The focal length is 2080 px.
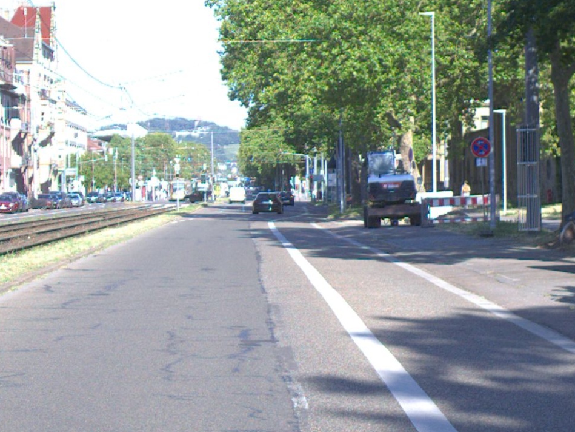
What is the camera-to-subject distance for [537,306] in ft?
90.2

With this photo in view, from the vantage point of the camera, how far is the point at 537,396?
15941mm

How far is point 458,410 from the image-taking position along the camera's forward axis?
577 inches

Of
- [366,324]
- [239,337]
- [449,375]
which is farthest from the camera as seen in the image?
[366,324]

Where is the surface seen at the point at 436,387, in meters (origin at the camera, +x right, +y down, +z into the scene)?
(1.17, 1.34, 16.37)

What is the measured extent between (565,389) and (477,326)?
24.3ft

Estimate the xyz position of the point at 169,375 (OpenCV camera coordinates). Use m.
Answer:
(-0.96, 1.30, 17.02)

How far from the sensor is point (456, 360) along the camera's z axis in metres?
19.0

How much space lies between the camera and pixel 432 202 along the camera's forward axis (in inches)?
3078

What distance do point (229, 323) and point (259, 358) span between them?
456 centimetres

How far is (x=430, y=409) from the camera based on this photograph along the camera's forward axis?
14663mm

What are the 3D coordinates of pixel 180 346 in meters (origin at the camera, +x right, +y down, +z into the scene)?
(-1.02, 1.24, 19.88)

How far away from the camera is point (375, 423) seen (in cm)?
1367

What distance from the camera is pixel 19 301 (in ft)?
88.3

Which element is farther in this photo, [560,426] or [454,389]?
[454,389]

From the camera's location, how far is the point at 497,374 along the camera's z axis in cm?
1762

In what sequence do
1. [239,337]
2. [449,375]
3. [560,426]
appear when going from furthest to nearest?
[239,337], [449,375], [560,426]

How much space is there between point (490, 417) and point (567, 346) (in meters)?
6.95

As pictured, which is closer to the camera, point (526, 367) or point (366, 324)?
point (526, 367)

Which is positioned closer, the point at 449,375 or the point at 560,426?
the point at 560,426

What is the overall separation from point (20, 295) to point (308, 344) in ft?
29.7

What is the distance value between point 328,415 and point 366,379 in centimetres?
272

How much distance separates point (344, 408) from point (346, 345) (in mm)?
5417
